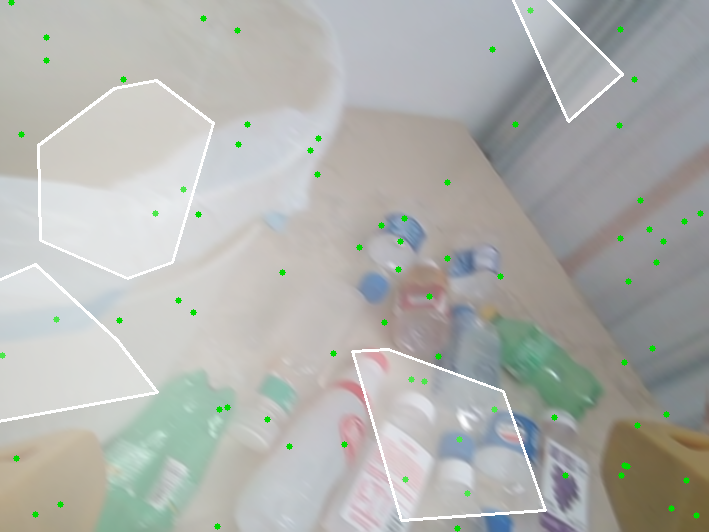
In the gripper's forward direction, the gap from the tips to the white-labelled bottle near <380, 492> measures 20.3 centimetres.
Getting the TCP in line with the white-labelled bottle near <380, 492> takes 2.6 centimetres right and 26.1 centimetres down.
